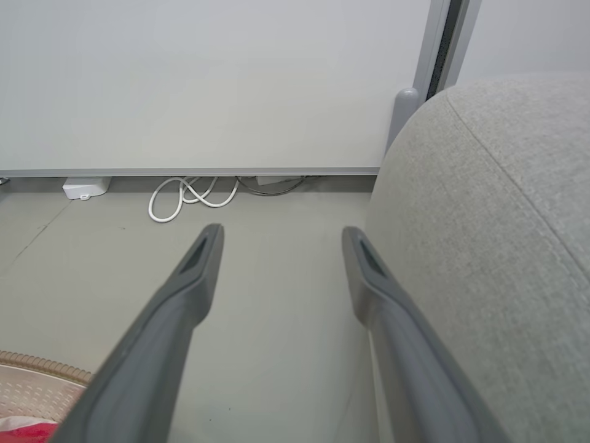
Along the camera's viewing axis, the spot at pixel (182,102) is 54.6 cm out.
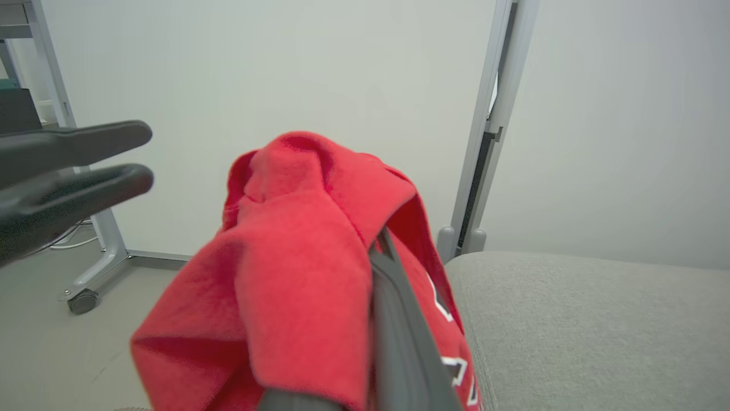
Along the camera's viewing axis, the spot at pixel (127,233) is 80.1 cm out.
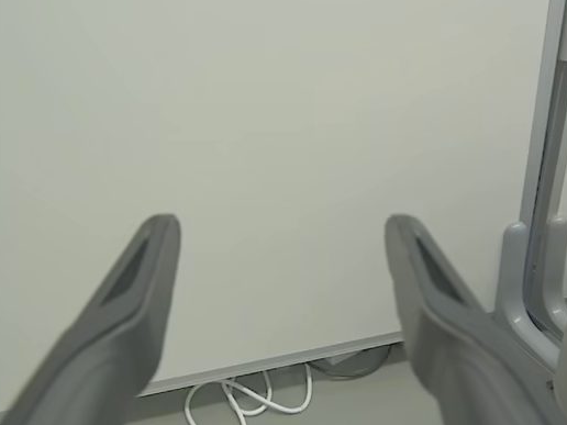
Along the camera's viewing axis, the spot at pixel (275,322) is 78.9 cm out.
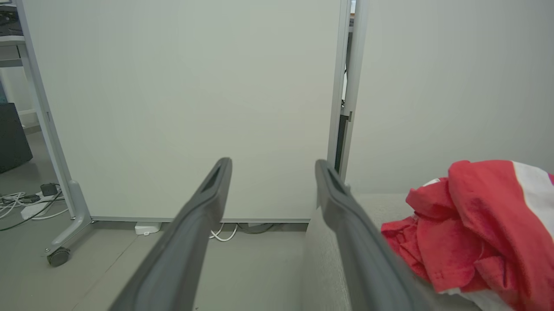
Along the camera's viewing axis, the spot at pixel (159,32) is 60.6 cm out.
